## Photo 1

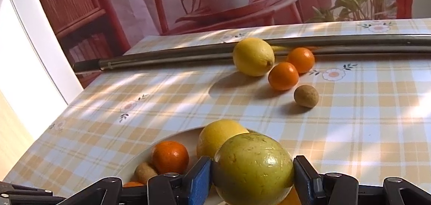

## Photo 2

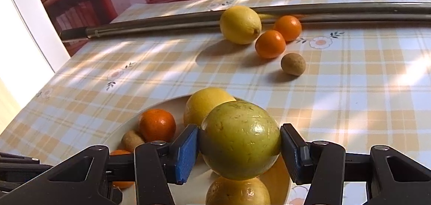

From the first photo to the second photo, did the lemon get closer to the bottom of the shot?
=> no
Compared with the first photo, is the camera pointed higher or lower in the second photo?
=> lower
